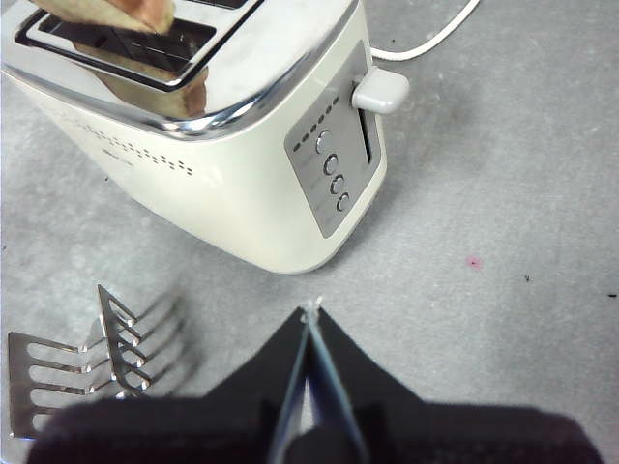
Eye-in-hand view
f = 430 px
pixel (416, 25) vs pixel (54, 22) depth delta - 19 centimetres
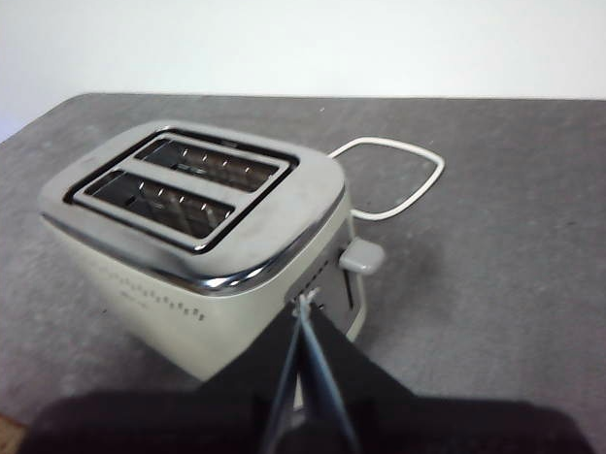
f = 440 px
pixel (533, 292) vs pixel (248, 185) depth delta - 6 centimetres
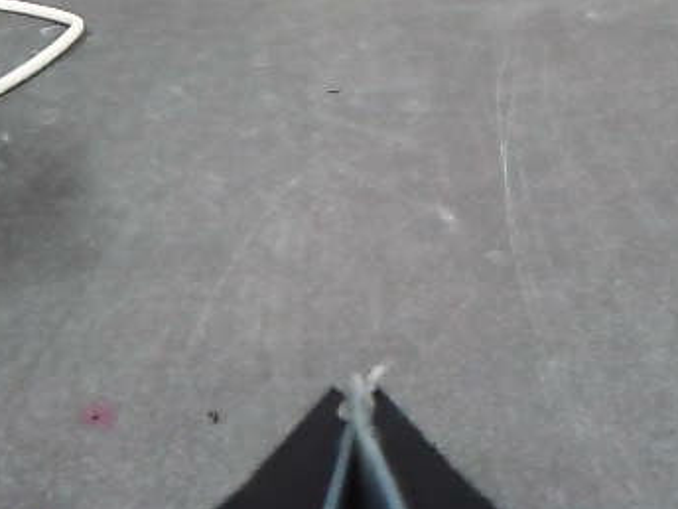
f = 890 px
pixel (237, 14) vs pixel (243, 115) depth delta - 12 centimetres
